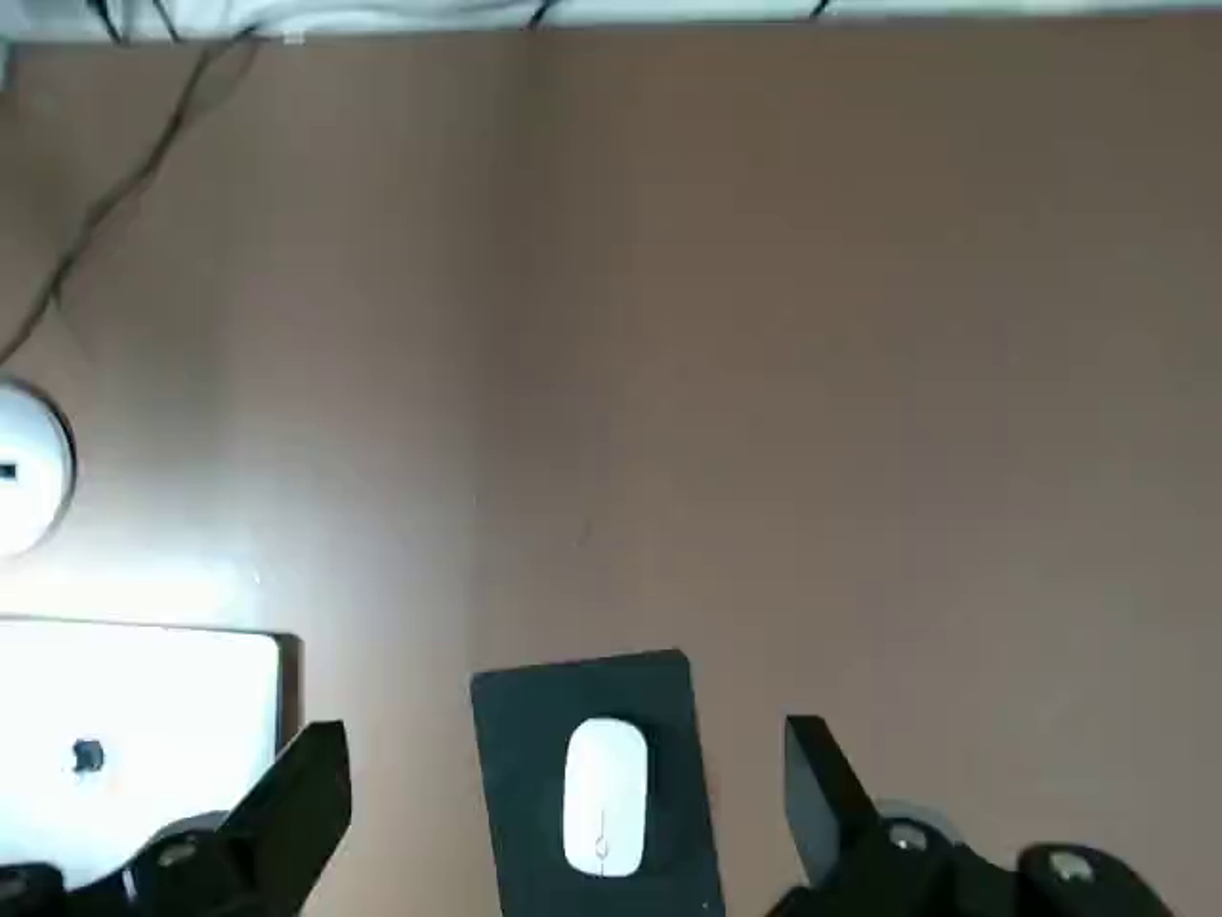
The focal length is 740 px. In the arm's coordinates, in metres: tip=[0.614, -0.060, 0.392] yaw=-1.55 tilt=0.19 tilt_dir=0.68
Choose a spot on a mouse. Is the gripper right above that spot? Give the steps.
Mouse: pixel (606, 793)
Spot straight below the gripper: (665, 554)
Offset right in the image: about -0.040 m
Offset up in the image: about -0.165 m
Image right, in the arm's axes = (cos(yaw), sin(yaw)) = (cos(-1.55), sin(-1.55)) = (0.021, -1.000)
Image up, in the arm's axes = (-sin(yaw), cos(yaw)) = (1.000, 0.021)
Move = offset right * image right + offset up * image up = -0.040 * (0.021, -1.000) + (-0.165) * (1.000, 0.021) = (-0.166, 0.037) m
Goal = tip + move = (0.614, -0.060) + (-0.166, 0.037) = (0.448, -0.023) m
Length of the move = sqrt((-0.166)^2 + 0.037^2) = 0.170 m
Lined up (within 0.02 m)? 0.170 >= 0.02, so no
